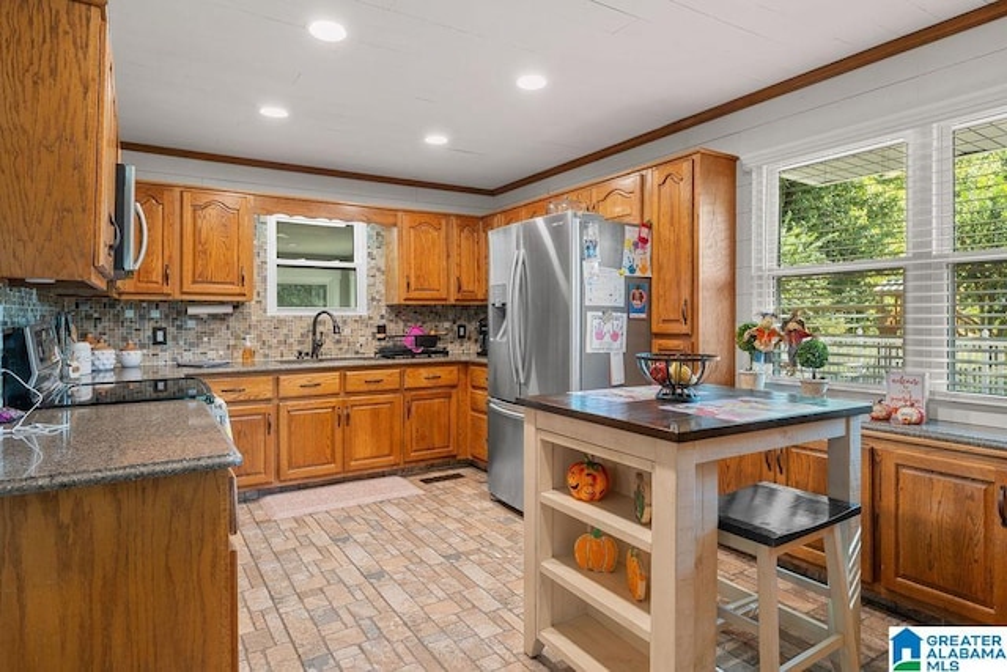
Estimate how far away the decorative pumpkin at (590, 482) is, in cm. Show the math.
Edges: (587, 457), (587, 502)
True size: about 16.1 cm
Size in pixels = 502 - 457 = 45 px
Focal length: about 580 px
Depth = focal length * true size / size in pixels = 580 * 16.1 / 45 = 207.5 cm
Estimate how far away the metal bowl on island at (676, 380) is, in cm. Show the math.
Edges: (636, 358), (717, 360)
True size: about 30.1 cm
Size in pixels = sqrt((717 - 636)^2 + (360 - 358)^2) = 81 px
Depth = focal length * true size / size in pixels = 580 * 30.1 / 81 = 215.5 cm
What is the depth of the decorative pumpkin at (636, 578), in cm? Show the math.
Edges: (632, 548), (640, 602)
True size: about 17.7 cm
Size in pixels = sqrt((640 - 632)^2 + (602 - 548)^2) = 55 px
Depth = focal length * true size / size in pixels = 580 * 17.7 / 55 = 186.7 cm
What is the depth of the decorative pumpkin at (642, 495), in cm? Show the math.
Edges: (641, 472), (643, 524)
True size: about 16.8 cm
Size in pixels = sqrt((643 - 641)^2 + (524 - 472)^2) = 52 px
Depth = focal length * true size / size in pixels = 580 * 16.8 / 52 = 187.4 cm
